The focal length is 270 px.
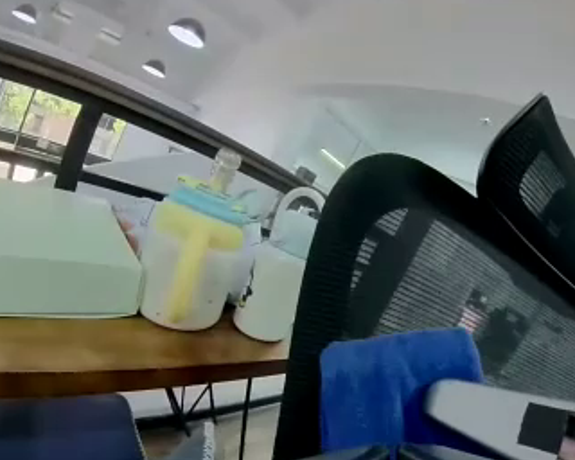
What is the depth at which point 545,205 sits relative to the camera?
0.597 ft

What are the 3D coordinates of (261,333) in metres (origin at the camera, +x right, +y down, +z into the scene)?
(-0.041, 0.138, 0.369)

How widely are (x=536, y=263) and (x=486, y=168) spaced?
0.114 metres

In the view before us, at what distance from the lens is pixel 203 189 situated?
1.108 feet

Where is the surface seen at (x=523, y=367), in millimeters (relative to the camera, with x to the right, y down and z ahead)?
(226, 125, 172)

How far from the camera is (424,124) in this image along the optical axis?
3.315 metres

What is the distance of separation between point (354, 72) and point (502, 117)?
1.521m

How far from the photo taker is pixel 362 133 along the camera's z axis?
425.3cm

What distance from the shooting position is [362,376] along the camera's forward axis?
125 mm

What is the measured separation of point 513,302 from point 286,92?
12.469 ft

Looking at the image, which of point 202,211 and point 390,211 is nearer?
point 390,211

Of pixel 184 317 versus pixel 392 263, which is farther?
pixel 184 317

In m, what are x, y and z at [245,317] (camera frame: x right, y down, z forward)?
(-0.062, 0.115, 0.375)

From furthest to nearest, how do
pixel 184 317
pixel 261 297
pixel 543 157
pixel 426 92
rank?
pixel 426 92
pixel 261 297
pixel 184 317
pixel 543 157

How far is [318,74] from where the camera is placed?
3058mm

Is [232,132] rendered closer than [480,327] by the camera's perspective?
No

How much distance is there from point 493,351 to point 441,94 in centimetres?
217.6

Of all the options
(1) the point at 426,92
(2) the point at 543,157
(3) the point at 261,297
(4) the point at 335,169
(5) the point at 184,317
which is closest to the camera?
(2) the point at 543,157

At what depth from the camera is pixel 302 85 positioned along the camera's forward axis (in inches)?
126.96

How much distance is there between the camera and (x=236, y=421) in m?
1.027

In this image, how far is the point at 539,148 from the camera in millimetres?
173

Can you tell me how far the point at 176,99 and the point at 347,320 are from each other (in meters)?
6.251

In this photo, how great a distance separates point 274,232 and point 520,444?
35.1cm
